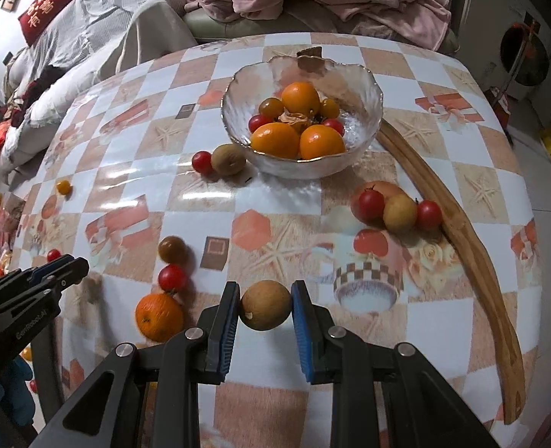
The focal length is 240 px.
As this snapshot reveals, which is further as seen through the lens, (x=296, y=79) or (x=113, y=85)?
(x=113, y=85)

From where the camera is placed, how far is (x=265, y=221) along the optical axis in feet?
0.57

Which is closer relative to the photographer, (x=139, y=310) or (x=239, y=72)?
(x=139, y=310)

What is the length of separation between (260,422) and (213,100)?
1.015ft

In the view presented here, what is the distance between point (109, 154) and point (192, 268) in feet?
0.66

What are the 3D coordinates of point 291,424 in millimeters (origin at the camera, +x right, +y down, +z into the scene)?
(13, 138, 118)

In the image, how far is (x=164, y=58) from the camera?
290mm

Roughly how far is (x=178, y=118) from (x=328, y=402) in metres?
0.30

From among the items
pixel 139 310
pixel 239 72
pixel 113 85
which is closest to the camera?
pixel 139 310

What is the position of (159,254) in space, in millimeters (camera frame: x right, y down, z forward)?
(-86, 22, 158)

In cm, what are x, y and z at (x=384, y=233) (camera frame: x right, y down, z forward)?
(8.0, 0.6, 15.9)

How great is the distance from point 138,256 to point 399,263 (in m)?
0.21

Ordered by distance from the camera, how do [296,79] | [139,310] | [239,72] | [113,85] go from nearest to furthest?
[139,310]
[239,72]
[296,79]
[113,85]

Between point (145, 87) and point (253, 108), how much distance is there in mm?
226

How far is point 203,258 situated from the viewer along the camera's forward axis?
170 mm

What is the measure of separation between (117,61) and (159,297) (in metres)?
1.05

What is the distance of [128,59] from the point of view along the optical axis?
619 millimetres

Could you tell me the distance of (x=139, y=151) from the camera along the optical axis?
223mm

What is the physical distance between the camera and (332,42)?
9.60 inches

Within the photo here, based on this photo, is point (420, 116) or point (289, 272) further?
point (420, 116)

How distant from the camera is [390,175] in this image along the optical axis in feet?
0.57

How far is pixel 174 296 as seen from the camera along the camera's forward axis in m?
0.16

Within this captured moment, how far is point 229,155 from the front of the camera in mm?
174
